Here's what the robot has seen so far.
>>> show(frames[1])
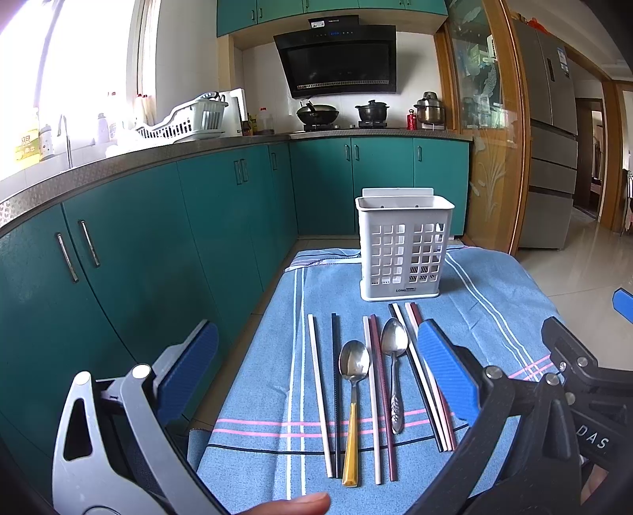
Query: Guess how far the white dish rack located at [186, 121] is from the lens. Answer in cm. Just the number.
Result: 74
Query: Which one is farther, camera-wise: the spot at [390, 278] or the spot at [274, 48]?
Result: spot at [274, 48]
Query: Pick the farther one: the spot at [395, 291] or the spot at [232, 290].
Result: spot at [232, 290]
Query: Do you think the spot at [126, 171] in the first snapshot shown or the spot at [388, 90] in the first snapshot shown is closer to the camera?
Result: spot at [126, 171] in the first snapshot shown
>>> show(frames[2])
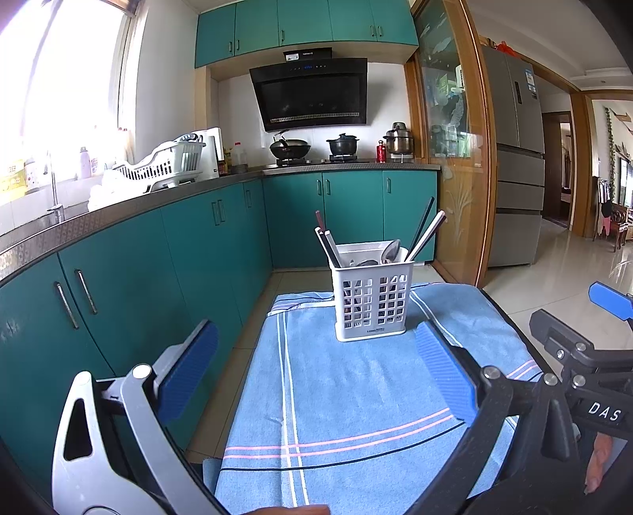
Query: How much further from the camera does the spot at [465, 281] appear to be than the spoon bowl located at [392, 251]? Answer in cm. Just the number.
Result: 87
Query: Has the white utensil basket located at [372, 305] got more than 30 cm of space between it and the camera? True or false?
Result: true
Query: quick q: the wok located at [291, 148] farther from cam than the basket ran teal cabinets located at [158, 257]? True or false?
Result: true
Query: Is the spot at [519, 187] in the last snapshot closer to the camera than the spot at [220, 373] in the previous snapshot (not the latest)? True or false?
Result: false
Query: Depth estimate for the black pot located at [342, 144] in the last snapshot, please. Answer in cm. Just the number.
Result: 176
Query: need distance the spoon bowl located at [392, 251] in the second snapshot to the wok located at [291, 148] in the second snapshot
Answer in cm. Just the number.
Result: 151
